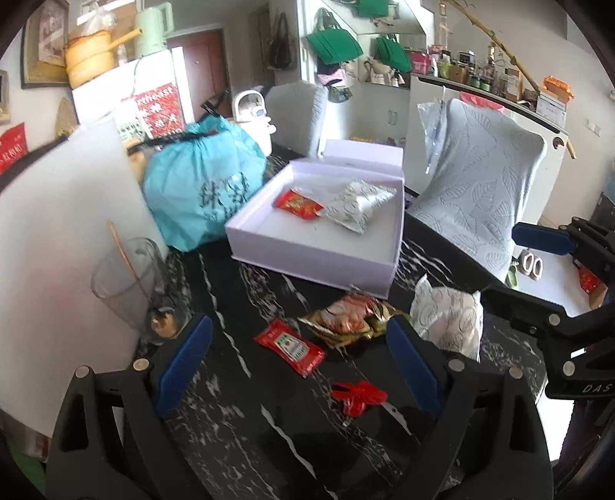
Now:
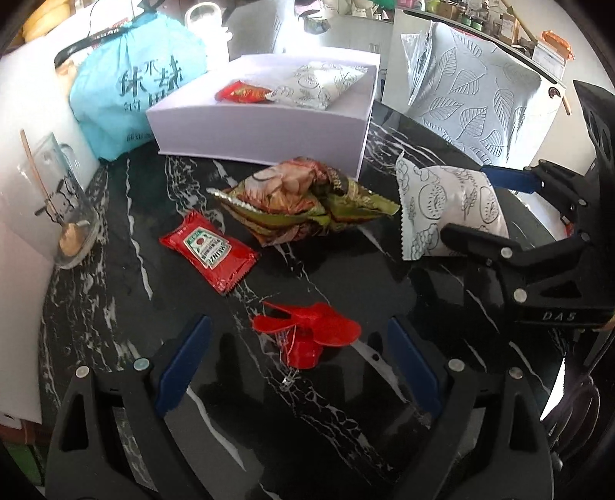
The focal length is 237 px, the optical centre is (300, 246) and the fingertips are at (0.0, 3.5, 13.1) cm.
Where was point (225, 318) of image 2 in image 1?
[305, 390]
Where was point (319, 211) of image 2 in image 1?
[367, 329]
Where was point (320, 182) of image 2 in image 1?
[369, 315]
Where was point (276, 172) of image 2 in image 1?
[343, 309]
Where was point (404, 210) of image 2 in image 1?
[412, 317]
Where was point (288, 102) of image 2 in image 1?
[334, 221]
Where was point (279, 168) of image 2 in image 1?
[345, 306]
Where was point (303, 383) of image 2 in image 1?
[353, 425]
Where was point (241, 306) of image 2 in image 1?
[316, 383]
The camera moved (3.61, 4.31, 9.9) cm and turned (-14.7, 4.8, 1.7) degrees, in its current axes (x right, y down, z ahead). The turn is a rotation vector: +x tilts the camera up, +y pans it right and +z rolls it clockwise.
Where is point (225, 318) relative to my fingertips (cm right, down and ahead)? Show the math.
Match in image 1: (305, 390)
Lens distortion: too large to triangulate
Depth by eye ≈ 13.2 cm
Right of the camera ≈ -4.5 cm
Down from the camera ≈ 4.3 cm
Offset = (right, down, depth) − fingertips = (-4.5, 4.3, 13.2) − (0.0, 3.5, 13.1) = (-4.5, 0.8, 0.1) cm
Between the fingers? maybe
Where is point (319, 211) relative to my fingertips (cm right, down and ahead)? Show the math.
Match in image 1: (367, 329)
Lens distortion: too large to triangulate
Depth by eye ≈ 13.5 cm
Right of the camera = (x − centre x) × depth ÷ focal length = (319 − 300) × 13.5 ÷ 237 = 1.1 cm
Down from the camera = (y − centre y) × depth ÷ focal length = (211 − 246) × 13.5 ÷ 237 = -2.0 cm
Offset = (right, down, depth) − fingertips = (1.1, -2.0, 13.5) − (0.0, 3.5, 13.1) = (1.1, -5.5, 0.4) cm
Between the fingers? no
